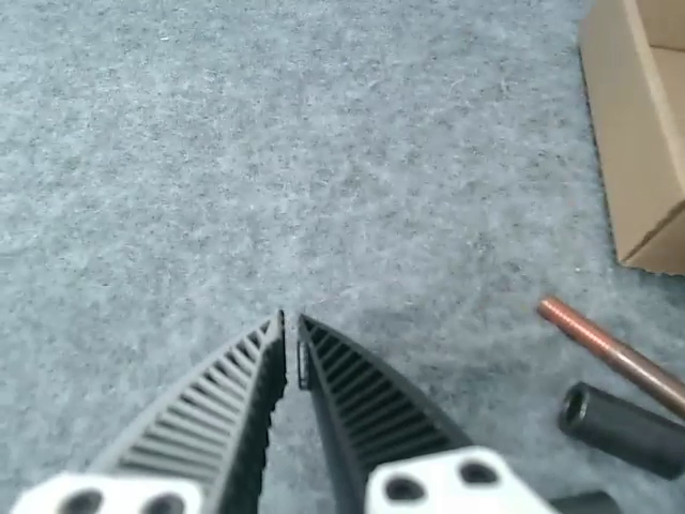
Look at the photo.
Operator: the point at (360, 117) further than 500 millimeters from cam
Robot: no
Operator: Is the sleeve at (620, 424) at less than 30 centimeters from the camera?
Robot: yes
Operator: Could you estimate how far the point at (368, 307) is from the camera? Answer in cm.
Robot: approx. 18.5 centimeters
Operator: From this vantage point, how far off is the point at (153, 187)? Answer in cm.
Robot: approx. 20.0 centimeters
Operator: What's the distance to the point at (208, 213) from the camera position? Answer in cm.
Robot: approx. 19.5 centimeters
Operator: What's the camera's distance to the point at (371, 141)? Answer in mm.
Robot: approx. 215 millimeters
